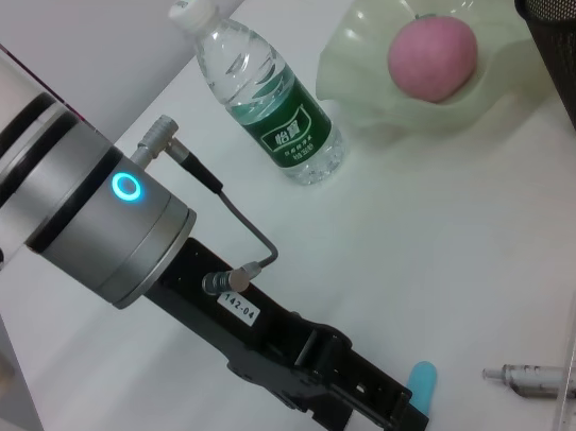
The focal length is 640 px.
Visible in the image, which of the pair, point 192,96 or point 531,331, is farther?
point 192,96

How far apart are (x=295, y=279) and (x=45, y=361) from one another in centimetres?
30.2

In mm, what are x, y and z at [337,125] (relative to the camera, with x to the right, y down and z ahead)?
(45, -81, 585)

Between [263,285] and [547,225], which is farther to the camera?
[263,285]

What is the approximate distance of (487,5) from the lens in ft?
1.797

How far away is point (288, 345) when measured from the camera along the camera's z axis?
277 millimetres

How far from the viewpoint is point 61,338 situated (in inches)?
25.47

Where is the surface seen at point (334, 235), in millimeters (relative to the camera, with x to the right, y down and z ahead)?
(36, 15, 493)

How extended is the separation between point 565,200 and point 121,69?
2.277 ft

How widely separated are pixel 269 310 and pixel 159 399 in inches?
10.01

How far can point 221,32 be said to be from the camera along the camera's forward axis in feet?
1.549

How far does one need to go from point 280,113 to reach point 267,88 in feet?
0.070

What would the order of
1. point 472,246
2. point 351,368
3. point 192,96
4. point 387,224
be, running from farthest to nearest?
1. point 192,96
2. point 387,224
3. point 472,246
4. point 351,368

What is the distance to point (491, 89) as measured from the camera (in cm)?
44.3

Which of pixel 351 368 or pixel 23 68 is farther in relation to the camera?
pixel 23 68

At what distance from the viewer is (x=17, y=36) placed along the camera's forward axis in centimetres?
84.2

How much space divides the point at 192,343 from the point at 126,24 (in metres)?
0.548

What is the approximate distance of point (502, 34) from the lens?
0.517 meters

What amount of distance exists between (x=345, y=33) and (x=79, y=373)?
0.389 meters

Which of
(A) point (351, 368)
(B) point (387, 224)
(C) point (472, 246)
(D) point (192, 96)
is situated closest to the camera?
(A) point (351, 368)

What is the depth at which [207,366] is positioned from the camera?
486 mm

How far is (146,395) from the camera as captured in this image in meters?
0.509

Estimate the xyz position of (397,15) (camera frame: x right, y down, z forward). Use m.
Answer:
(0.098, -0.178, 0.581)
